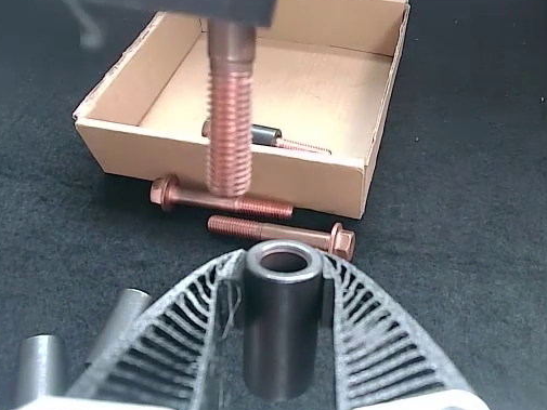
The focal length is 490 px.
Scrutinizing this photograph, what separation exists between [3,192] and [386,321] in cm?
25.9

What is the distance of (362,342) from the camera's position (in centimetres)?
9.9

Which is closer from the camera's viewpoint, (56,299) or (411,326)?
(411,326)

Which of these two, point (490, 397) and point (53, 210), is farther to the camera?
point (53, 210)

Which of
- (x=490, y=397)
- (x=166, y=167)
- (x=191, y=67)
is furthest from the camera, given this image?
(x=191, y=67)

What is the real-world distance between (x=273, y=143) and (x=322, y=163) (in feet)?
0.173

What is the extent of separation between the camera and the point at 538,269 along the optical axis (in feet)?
0.769

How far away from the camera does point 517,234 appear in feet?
0.815

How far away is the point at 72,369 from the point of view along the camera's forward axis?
22.4 cm

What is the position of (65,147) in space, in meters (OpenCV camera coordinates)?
(-0.128, -0.036, 0.308)

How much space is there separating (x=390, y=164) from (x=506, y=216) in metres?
0.068

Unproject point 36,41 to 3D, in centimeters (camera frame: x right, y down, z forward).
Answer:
(-18.2, -12.6, 38.2)

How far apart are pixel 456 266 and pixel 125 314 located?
0.158 meters

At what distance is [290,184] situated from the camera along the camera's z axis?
0.247 metres

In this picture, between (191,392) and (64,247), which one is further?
(64,247)

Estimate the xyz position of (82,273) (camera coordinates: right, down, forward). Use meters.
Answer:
(-0.096, 0.034, 0.253)

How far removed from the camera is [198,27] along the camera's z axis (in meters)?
0.360

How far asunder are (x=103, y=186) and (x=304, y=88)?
14.1cm

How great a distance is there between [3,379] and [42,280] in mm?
48

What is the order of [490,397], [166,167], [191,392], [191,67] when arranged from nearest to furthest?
[191,392]
[490,397]
[166,167]
[191,67]

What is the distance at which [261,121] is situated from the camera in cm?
30.7

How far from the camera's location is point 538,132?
291mm

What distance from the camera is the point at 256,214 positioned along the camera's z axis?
0.262 meters
